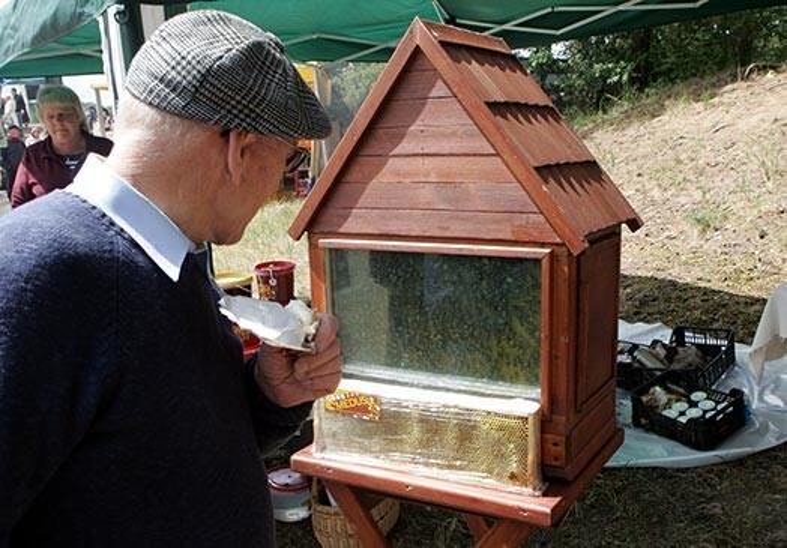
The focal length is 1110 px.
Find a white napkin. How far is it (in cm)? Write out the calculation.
Position in the image: (274, 320)
Edge pixels: (220, 304), (316, 332)
Size in pixels = √((316 − 220)² + (332 − 304)²) = 100 px
Actual size ≈ 14.0 cm
Depth = focal length × actual size / size in pixels = 1110 × 14.0 / 100 = 155.4 cm
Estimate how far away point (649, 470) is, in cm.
321.3
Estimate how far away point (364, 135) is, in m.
2.111
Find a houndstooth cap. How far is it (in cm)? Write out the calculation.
Position in the image: (226, 77)
Edge pixels: (140, 48), (326, 114)
Size in pixels = √((326 − 140)² + (114 − 48)²) = 197 px
Actual size ≈ 24.1 cm
Depth = focal length × actual size / size in pixels = 1110 × 24.1 / 197 = 135.8 cm
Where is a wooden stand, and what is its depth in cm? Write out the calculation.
Position in the image: (454, 496)
Edge pixels: (292, 466), (571, 505)
Size in pixels = √((571 − 292)² + (505 − 466)²) = 282 px
Actual size ≈ 53.7 cm
Depth = focal length × actual size / size in pixels = 1110 × 53.7 / 282 = 211.4 cm
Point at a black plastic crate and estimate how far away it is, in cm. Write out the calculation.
Position in the image: (691, 427)
Edge pixels: (631, 407), (745, 422)
Size in pixels = √((745 − 631)² + (422 − 407)²) = 115 px
Actual size ≈ 34.1 cm
Depth = focal length × actual size / size in pixels = 1110 × 34.1 / 115 = 329.1 cm
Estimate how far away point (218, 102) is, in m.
1.328
